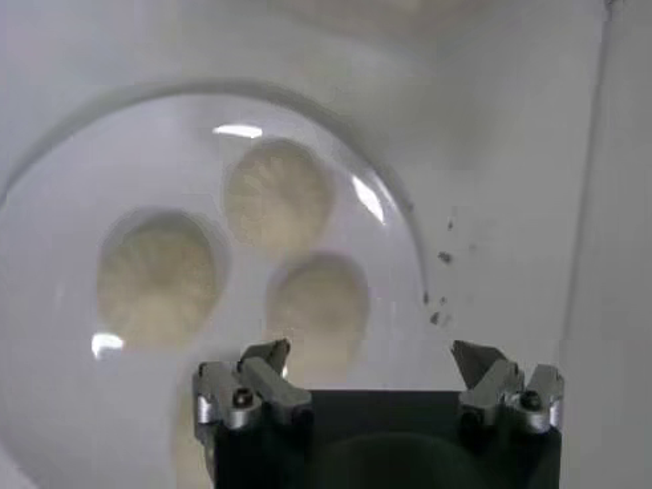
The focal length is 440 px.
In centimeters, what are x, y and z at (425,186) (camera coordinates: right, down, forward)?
(8.6, -5.0, 36.9)

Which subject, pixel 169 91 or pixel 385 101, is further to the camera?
pixel 385 101

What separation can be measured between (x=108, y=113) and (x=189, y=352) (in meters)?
0.175

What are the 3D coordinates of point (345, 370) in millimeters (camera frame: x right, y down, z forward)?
(17, 103, 355)

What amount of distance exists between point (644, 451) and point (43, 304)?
0.502 meters

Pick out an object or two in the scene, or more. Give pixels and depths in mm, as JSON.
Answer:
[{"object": "baozi", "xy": [278, 195], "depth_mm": 337}, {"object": "plate", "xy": [68, 173], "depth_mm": 295}]

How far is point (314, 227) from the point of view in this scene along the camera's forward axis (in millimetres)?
345

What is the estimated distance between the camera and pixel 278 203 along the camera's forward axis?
33.8 centimetres

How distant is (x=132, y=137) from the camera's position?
11.97 inches

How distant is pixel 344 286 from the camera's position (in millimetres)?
354

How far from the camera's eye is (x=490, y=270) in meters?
0.385

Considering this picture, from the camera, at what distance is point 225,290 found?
334 mm

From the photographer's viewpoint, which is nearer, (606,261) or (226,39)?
(226,39)

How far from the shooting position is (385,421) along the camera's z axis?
0.483 feet

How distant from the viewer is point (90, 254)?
310 mm

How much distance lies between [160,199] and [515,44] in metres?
0.333

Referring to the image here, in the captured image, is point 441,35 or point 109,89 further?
point 441,35

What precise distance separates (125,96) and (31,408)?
22.1 cm
